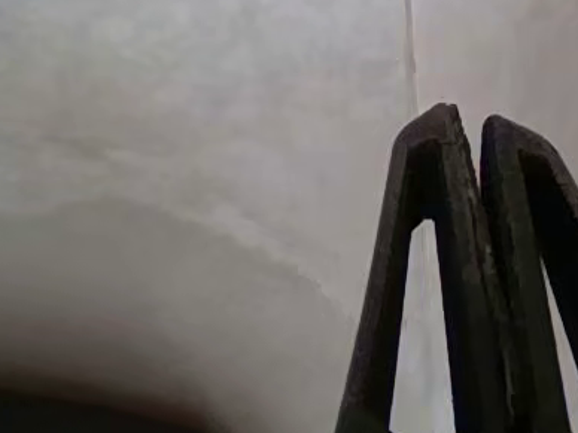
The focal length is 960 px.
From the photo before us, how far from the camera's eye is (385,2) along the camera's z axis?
541 mm

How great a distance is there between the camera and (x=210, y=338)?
66.3 centimetres

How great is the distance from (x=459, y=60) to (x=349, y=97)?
2.73 inches

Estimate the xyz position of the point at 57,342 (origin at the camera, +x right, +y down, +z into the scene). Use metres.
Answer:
(-0.148, 0.082, 0.653)

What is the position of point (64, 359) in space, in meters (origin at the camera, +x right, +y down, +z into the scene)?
(-0.146, 0.094, 0.662)

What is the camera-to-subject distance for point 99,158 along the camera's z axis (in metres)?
0.58

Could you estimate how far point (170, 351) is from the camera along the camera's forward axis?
0.67 m

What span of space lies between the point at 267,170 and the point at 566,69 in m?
0.19

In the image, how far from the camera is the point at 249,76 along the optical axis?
55.8 centimetres

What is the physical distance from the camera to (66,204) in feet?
1.95

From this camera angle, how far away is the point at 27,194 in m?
0.59

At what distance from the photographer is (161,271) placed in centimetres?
62.8

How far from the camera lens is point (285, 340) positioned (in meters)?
0.67

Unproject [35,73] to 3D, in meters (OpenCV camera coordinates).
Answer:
(-0.138, -0.079, 0.546)
